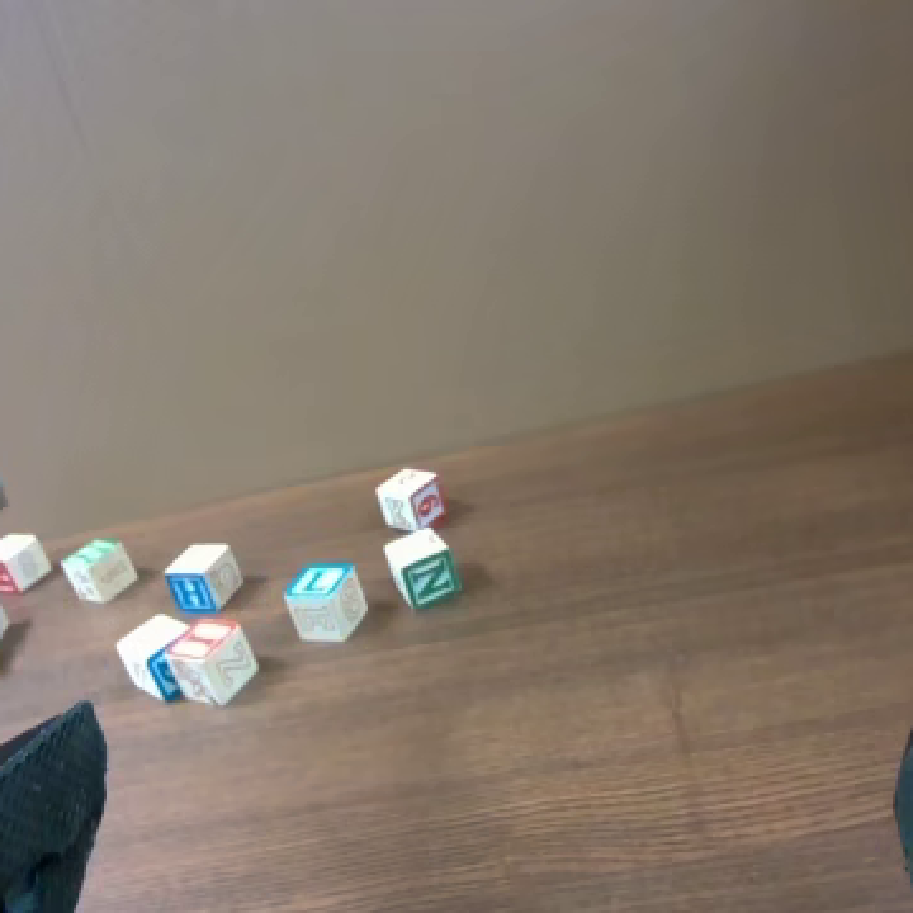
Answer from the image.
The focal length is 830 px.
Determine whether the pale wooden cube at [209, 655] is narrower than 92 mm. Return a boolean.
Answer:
True
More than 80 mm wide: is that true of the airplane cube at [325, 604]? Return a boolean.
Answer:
False
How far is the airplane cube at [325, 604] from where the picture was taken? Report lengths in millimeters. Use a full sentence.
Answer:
In this image, the depth of the airplane cube at [325, 604] is roughly 435 mm.
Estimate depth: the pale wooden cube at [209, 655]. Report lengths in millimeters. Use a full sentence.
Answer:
Seen from the camera, the pale wooden cube at [209, 655] lies at a depth of 409 mm.
